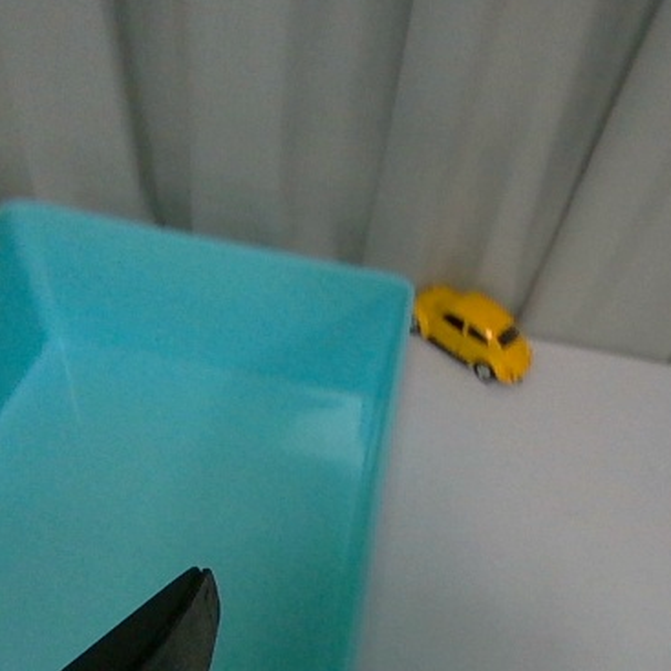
<question>If this image were split down the middle into two tiles, which tile would lack the toy, right or left?</question>
<answer>left</answer>
<question>If the toy were pushed sideways toward the image's nearest edge, would it go right or left?</question>
<answer>right</answer>
